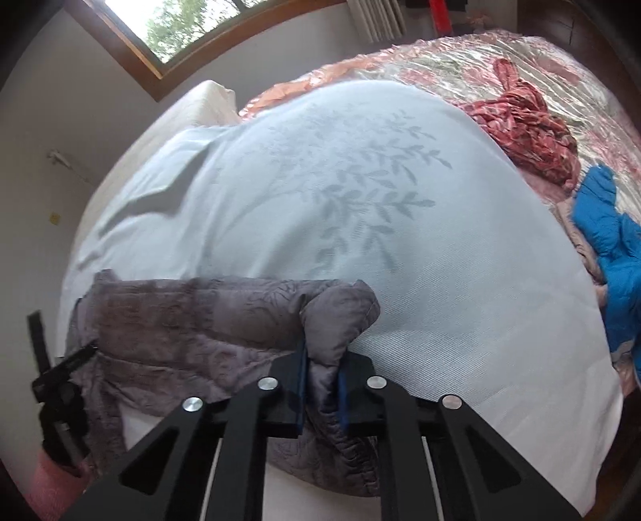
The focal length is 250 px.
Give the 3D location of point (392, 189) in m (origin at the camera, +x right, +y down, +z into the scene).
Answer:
(0.048, -0.055, 0.153)

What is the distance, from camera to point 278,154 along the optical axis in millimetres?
205

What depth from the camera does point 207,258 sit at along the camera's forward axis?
217 mm

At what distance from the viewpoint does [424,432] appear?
0.063 meters

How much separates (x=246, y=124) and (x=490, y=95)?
0.906 m

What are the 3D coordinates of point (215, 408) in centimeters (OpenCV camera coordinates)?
(-3.5, 4.6, 6.9)

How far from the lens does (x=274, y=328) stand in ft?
0.432

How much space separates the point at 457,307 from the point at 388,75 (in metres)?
1.064

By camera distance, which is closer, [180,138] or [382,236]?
[382,236]

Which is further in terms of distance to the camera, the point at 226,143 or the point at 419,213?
the point at 226,143

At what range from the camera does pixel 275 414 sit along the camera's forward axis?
6.8 centimetres

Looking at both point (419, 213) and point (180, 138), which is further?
point (180, 138)

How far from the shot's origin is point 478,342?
4.27 inches

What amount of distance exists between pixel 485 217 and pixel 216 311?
19.5cm

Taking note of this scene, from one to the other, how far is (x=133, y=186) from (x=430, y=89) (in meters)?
0.992

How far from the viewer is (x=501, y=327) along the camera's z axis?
109mm

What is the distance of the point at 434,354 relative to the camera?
112mm

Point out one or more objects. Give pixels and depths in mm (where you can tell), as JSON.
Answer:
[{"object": "blue padded jacket", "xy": [613, 249]}, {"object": "sheet", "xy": [361, 192], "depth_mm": 156}, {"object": "red patterned garment", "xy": [525, 128]}, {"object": "floral bedspread", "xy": [481, 60]}]
